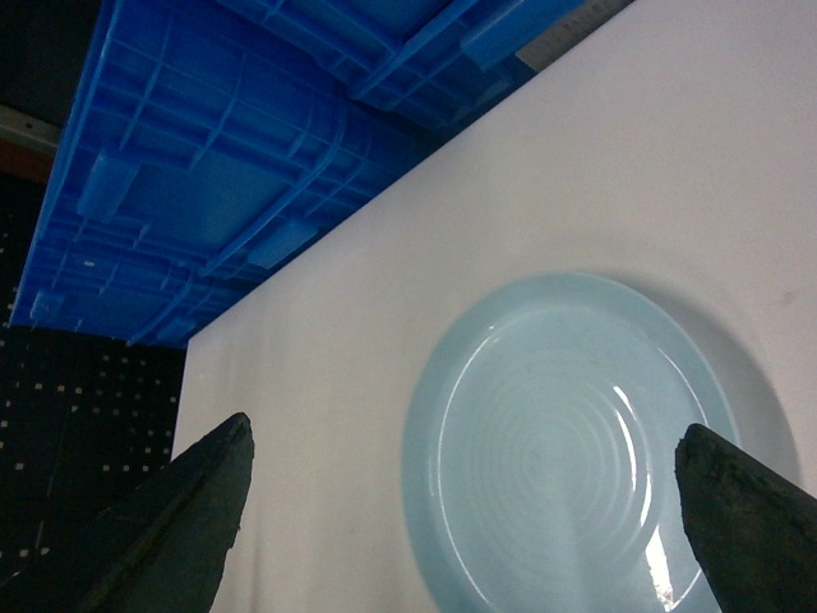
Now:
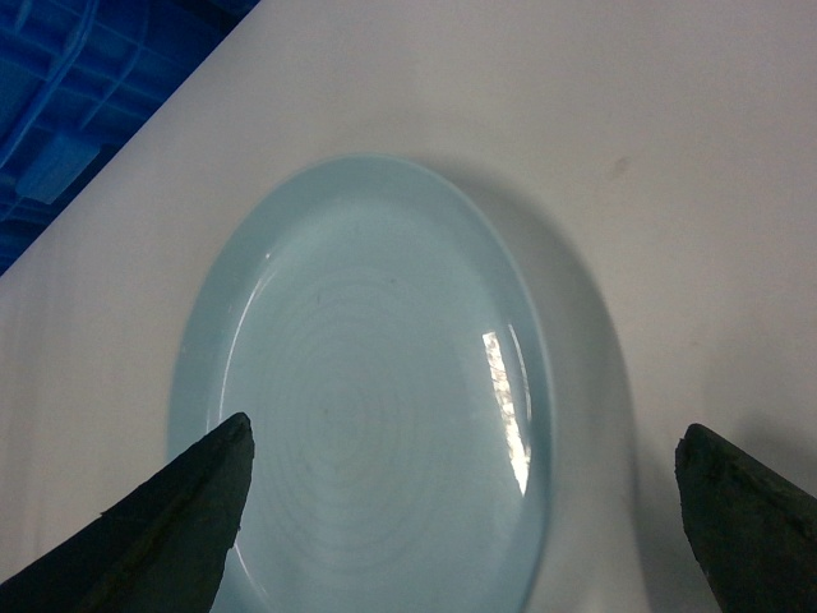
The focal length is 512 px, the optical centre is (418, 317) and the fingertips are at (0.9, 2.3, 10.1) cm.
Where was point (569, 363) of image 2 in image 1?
[748, 440]
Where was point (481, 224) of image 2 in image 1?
[674, 330]
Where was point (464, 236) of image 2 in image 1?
[658, 337]
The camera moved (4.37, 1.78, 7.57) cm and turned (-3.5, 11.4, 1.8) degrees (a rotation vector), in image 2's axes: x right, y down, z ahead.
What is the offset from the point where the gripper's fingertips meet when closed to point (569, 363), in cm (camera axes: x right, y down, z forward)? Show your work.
In image 1: (748, 440)
Lens distortion: small
Without the rotation = (748, 440) rotated by (3.5, -11.4, -1.8) degrees = (619, 389)
Parallax in x = 619 - 569 = 50 px
Pixels from centre = 619 - 418 = 201 px
Depth = (focal length * move right - pixels from centre * move ahead) / parallax = (512 * 4.37 - 201 * 7.57) / 50 = (2237.44 - 1521.57) / 50 = 715.87 / 50 = 14.3 cm
Right of the camera = (x - centre x) * depth / focal length = (569 - 418) * 14.3 / 512 = 4.2 cm
Down from the camera = (y - centre y) * depth / focal length = (363 - 317) * 14.3 / 512 = 1.3 cm
From the fingertips = (right, down, depth) - fingertips = (4.2, 1.3, 14.3) - (0.9, 2.3, 10.1) = (3.3, -1.0, 4.2) cm
Between the fingers? no
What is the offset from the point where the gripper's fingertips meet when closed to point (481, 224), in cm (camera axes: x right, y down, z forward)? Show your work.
In image 1: (674, 330)
Lens distortion: small
Without the rotation = (674, 330) rotated by (3.5, -11.4, -1.8) degrees = (557, 293)
Parallax in x = 557 - 481 = 76 px
Pixels from centre = 557 - 418 = 139 px
Depth = (focal length * move right - pixels from centre * move ahead) / parallax = (512 * 4.37 - 139 * 7.57) / 76 = (2237.44 - 1052.23) / 76 = 1185.21 / 76 = 15.6 cm
Right of the camera = (x - centre x) * depth / focal length = (481 - 418) * 15.6 / 512 = 1.9 cm
Down from the camera = (y - centre y) * depth / focal length = (224 - 317) * 15.6 / 512 = -2.8 cm
From the fingertips = (right, down, depth) - fingertips = (1.9, -2.8, 15.6) - (0.9, 2.3, 10.1) = (1.0, -5.1, 5.5) cm
Between the fingers? no
